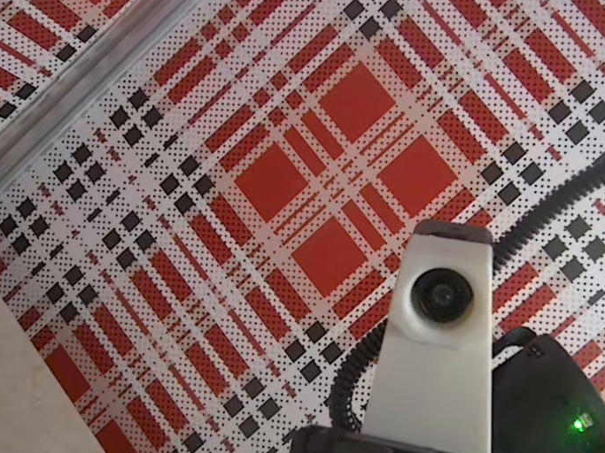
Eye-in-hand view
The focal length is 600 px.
Say the depth of point (377,64). Report lengths in mm. Number only.
742
Say the depth of point (88,237). Report lengths in mm. Number only.
801
Say the depth of point (589,52). Report lengths in mm. Number only.
688
Say the depth of point (525,285). Report lengths in mm. Number only.
677
Say the depth of point (259,387). Report lengths in mm. Number only.
732
Say the depth of point (422,32). Report lengths in mm. Number only.
734
How far from point (377,64) is point (525,285) in mm? Number only.
307
